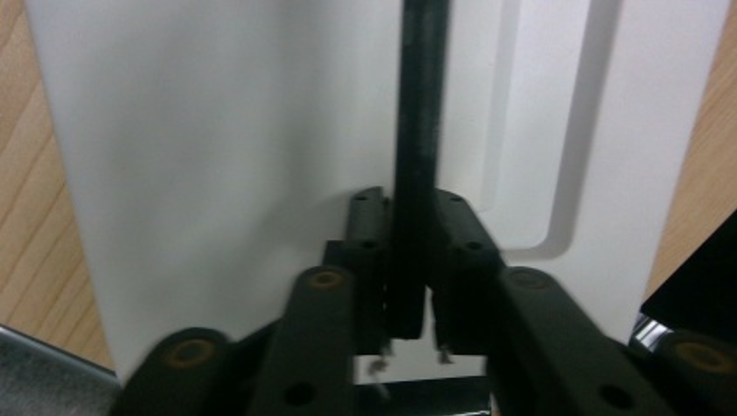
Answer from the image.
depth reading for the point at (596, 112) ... 11.4 centimetres
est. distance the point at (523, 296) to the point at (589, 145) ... 7.4 centimetres
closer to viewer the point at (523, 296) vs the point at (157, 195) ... the point at (523, 296)
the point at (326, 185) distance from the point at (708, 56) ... 11.9 centimetres
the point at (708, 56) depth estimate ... 11.1 centimetres
